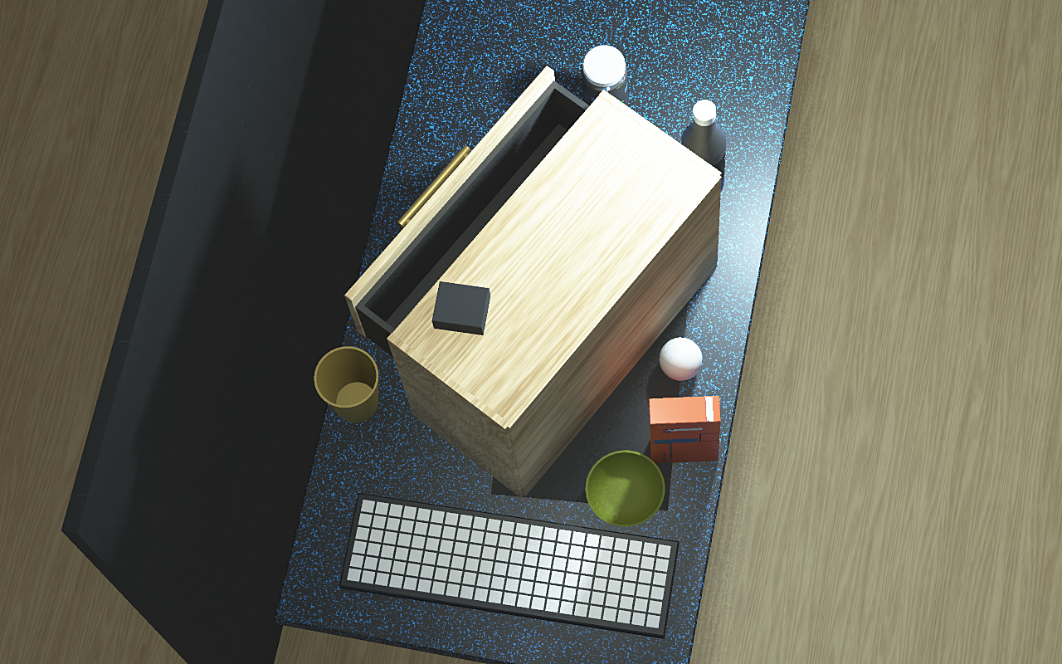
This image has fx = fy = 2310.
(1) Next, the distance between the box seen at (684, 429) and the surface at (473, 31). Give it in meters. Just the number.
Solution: 0.73
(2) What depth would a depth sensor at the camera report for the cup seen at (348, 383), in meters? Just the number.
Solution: 3.15
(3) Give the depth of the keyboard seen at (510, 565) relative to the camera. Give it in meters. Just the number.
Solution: 3.04
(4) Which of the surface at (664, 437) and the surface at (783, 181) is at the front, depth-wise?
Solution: surface at (664, 437)
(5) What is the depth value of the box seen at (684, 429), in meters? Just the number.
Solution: 2.96
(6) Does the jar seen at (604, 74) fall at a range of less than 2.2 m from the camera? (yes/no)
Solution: No.
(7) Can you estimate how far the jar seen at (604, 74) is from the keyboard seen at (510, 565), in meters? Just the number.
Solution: 0.68
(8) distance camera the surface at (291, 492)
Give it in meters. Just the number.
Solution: 3.88
